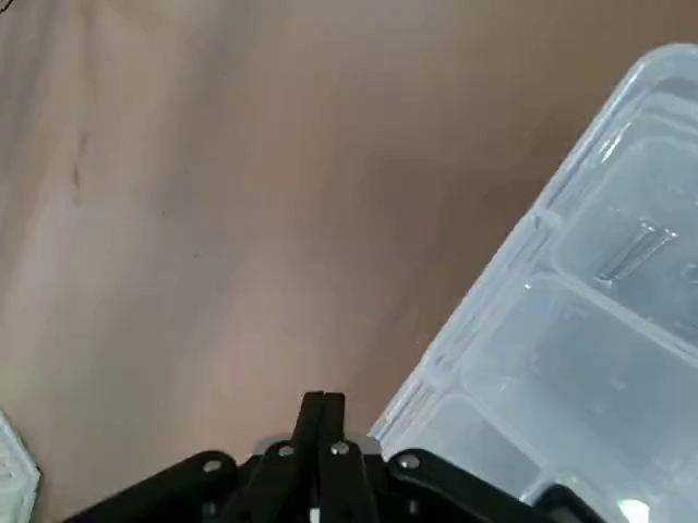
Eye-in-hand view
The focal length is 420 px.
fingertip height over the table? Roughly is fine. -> ~123 mm
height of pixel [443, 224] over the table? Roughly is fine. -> ~0 mm
